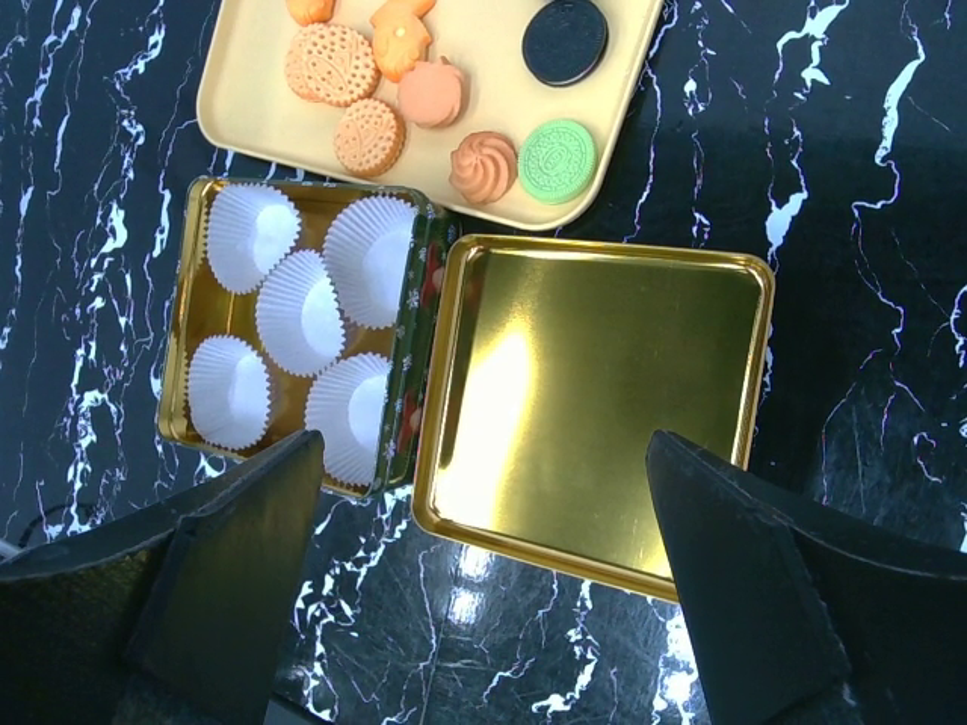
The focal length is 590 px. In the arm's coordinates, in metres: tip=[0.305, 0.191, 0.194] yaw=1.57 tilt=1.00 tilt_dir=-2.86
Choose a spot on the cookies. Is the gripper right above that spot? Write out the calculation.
Cookies: at (373, 136)
Where the gripper would land: (621, 426)
Offset right in the image ≈ -0.142 m
Offset up in the image ≈ 0.177 m
Image right, in the arm's axes = (cos(yaw), sin(yaw)) = (cos(1.57), sin(1.57)) = (0.001, 1.000)
Image up, in the arm's axes = (-sin(yaw), cos(yaw)) = (-1.000, 0.001)
Move = offset right × image right + offset up × image up = -0.142 × (0.001, 1.000) + 0.177 × (-1.000, 0.001) = (-0.177, -0.142) m
Goal = tip + move = (0.305, 0.191) + (-0.177, -0.142) = (0.128, 0.049) m
Distance to move = √((-0.177)² + (-0.142)²) = 0.227 m
Lined up (within 0.02 m)? 0.227 ≥ 0.02, so no
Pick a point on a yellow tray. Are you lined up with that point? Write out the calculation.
Yellow tray: at (469, 46)
Where the gripper would land: (621, 426)
Offset right in the image ≈ -0.081 m
Offset up in the image ≈ 0.225 m
Image right, in the arm's axes = (cos(yaw), sin(yaw)) = (cos(1.57), sin(1.57)) = (0.001, 1.000)
Image up, in the arm's axes = (-sin(yaw), cos(yaw)) = (-1.000, 0.001)
Move = offset right × image right + offset up × image up = -0.081 × (0.001, 1.000) + 0.225 × (-1.000, 0.001) = (-0.225, -0.081) m
Goal = tip + move = (0.305, 0.191) + (-0.225, -0.081) = (0.080, 0.110) m
Distance to move = √((-0.225)² + (-0.081)²) = 0.239 m
Lined up (within 0.02 m)? 0.239 ≥ 0.02, so no
